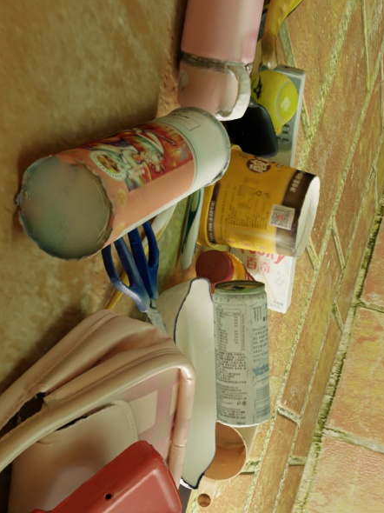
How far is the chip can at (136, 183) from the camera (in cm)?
58.8
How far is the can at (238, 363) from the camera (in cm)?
84.3
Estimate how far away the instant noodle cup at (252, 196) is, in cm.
87.8
